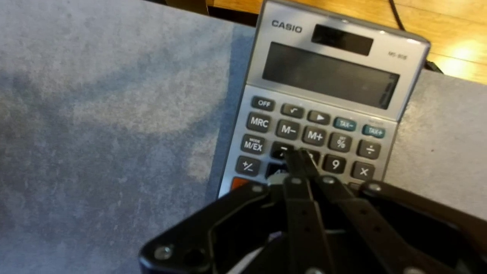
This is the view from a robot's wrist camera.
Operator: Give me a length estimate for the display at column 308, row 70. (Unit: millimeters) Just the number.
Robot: 82
